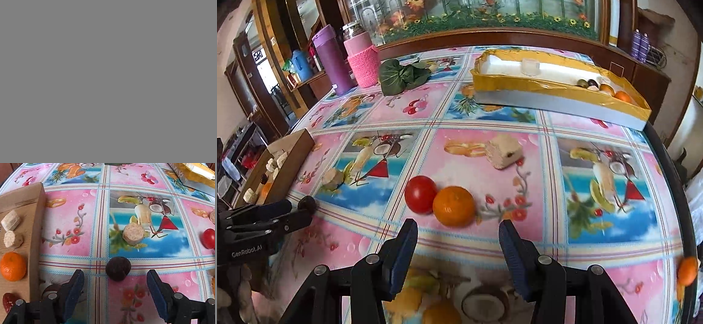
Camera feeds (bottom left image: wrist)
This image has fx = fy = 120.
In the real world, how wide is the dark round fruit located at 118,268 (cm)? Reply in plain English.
Around 2.4 centimeters, I'd say.
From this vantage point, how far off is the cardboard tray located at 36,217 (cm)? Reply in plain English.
It's about 12.8 centimeters away.
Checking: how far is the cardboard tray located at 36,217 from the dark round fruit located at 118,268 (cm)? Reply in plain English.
approx 11.8 centimeters
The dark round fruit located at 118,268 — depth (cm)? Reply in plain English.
12.0 centimeters or so.
